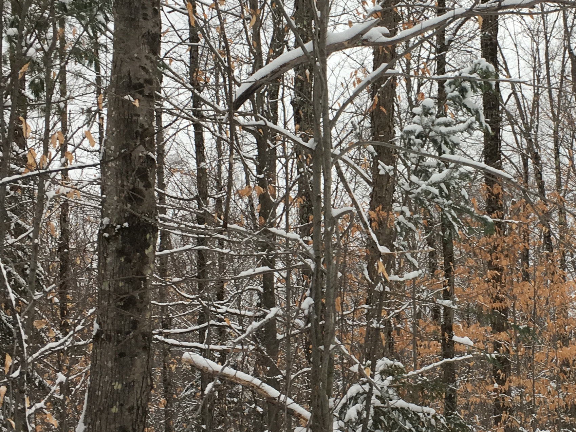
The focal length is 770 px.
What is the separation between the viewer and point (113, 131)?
12.1 ft

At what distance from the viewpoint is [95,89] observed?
17.9 feet

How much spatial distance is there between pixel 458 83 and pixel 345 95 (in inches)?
213

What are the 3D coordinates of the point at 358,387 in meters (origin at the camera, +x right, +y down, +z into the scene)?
(0.52, 1.24, 5.61)

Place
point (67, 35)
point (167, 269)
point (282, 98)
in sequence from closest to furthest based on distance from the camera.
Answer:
point (282, 98)
point (67, 35)
point (167, 269)

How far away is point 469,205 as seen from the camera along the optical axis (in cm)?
824

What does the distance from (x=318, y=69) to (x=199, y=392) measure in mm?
5563

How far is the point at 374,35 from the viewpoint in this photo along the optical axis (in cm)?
358

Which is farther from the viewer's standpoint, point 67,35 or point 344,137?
point 67,35

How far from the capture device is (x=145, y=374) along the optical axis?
12.1 ft

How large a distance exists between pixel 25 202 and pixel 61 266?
2.69 m

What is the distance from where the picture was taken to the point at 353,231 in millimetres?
4290

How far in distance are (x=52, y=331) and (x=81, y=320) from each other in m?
2.65

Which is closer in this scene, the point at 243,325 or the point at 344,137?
the point at 344,137

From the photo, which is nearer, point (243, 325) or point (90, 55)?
point (243, 325)

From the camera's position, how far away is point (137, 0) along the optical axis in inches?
148

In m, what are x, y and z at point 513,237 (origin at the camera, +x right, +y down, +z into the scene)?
(2.98, 0.30, 9.87)

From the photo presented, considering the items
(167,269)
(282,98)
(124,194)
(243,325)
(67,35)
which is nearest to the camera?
(124,194)

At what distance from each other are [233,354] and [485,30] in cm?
611

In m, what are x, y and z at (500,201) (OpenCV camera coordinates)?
(2.88, -0.19, 10.13)

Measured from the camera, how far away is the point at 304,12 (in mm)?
3377

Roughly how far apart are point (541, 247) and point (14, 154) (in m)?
6.94

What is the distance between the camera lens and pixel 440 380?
829cm
